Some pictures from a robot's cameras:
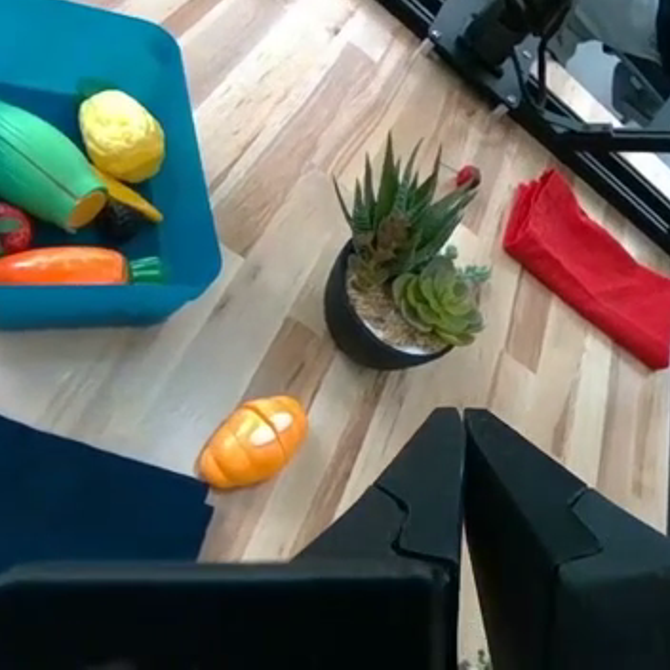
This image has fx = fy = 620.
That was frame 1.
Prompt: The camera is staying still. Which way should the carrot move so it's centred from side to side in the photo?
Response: right

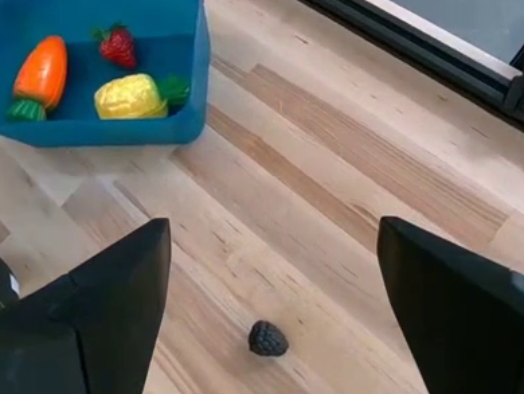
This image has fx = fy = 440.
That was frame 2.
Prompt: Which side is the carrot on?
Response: left

